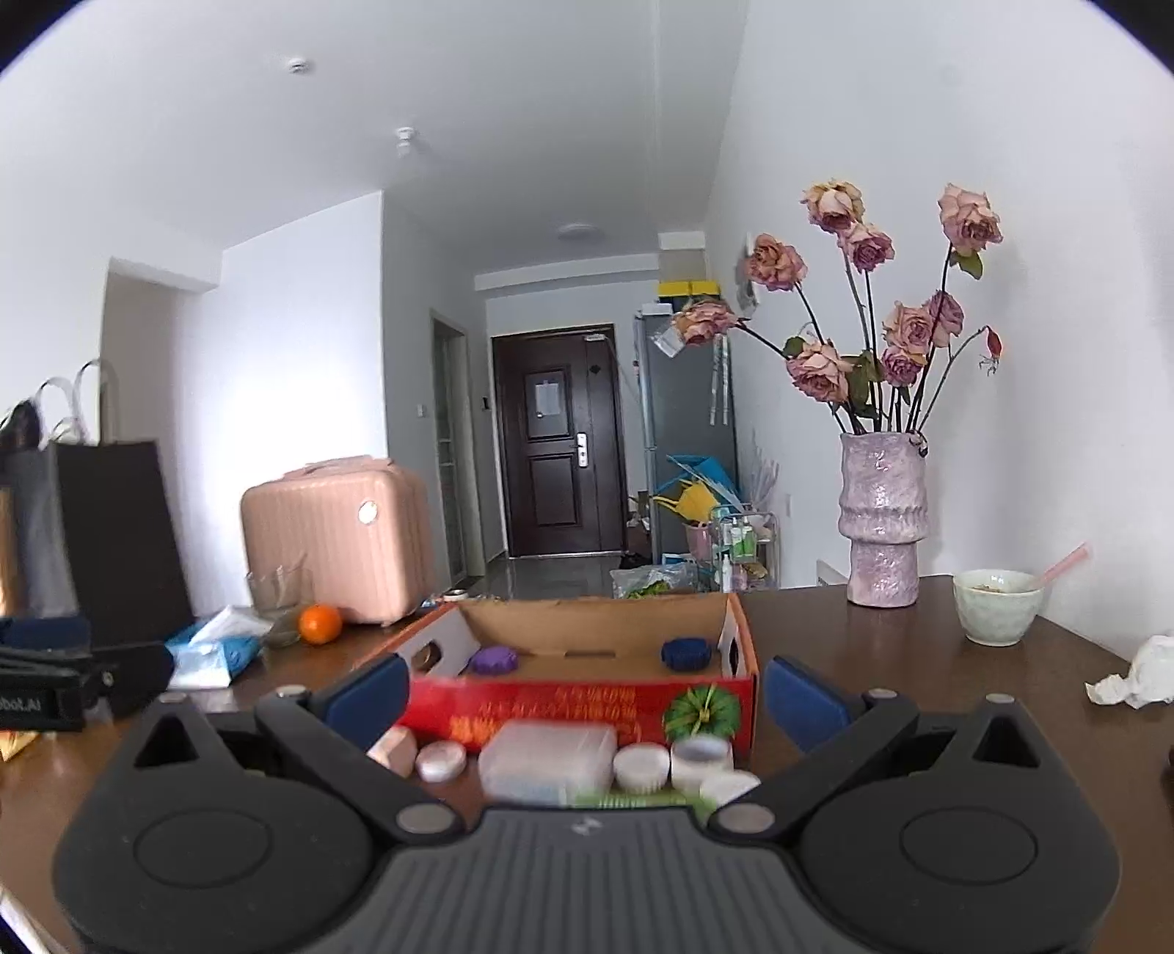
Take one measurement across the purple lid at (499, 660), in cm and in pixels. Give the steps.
Actual span ~ 5.0 cm
Endpoints: (471, 660), (517, 660)
Span in pixels = 517 - 471 = 46 px
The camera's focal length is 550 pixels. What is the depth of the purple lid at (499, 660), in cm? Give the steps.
Depth = focal length * actual span / span in pixels = 550 * 5.0 / 46 = 59.8 cm
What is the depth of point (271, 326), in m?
2.758
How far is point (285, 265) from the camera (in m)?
2.698
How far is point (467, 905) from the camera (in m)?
0.042
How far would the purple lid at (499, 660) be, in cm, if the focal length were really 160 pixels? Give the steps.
Depth = focal length * actual span / span in pixels = 160 * 5.0 / 46 = 17.4 cm
